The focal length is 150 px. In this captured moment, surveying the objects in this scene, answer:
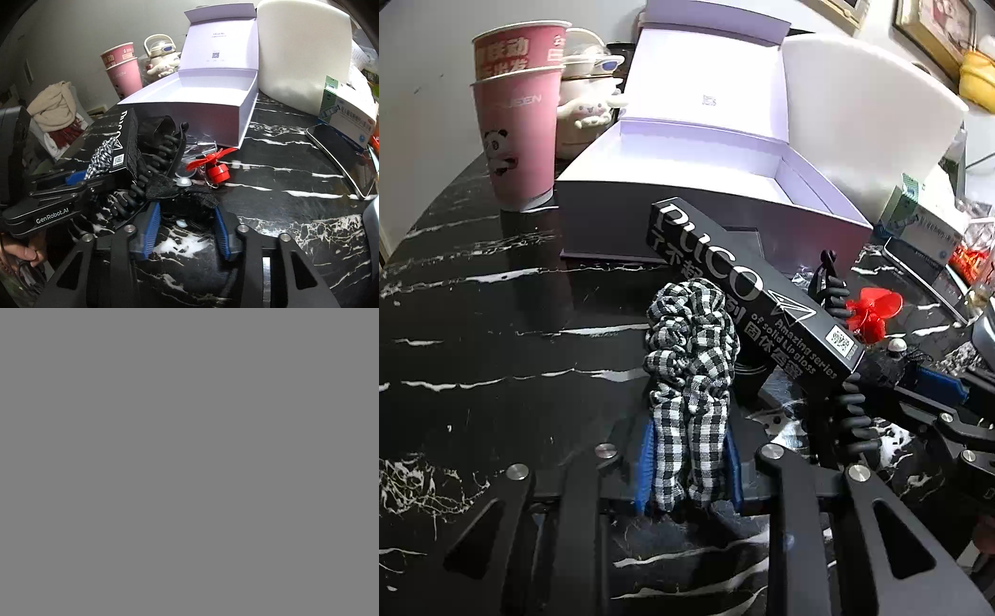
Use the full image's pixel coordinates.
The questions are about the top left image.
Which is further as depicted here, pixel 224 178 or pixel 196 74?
pixel 196 74

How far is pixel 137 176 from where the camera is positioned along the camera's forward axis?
13.3 centimetres

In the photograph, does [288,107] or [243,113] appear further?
[288,107]

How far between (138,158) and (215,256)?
123 millimetres

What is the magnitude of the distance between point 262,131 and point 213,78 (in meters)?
0.219

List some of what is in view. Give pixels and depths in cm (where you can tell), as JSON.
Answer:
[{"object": "red propeller toy", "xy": [213, 165], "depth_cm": 14.1}, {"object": "dark phone", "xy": [343, 156]}, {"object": "open lilac box", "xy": [196, 111], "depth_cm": 17.0}, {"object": "medicine carton", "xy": [353, 116]}, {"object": "white foam block", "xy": [301, 54]}]

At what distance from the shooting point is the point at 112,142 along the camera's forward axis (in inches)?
6.27

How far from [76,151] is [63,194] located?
240 millimetres

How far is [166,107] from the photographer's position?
0.188 metres

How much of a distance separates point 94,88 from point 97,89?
0.044 meters

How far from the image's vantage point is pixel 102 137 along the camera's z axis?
0.940 feet

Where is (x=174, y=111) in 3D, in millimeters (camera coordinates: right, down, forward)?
(-16, -67, 187)

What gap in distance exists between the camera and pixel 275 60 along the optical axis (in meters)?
0.211

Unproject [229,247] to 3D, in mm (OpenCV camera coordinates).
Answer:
(23, 46, 66)

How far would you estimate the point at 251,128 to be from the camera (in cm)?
20.2

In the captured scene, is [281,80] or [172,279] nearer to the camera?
[172,279]

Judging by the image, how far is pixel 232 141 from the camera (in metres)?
0.174

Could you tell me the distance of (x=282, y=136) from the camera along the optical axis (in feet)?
0.581
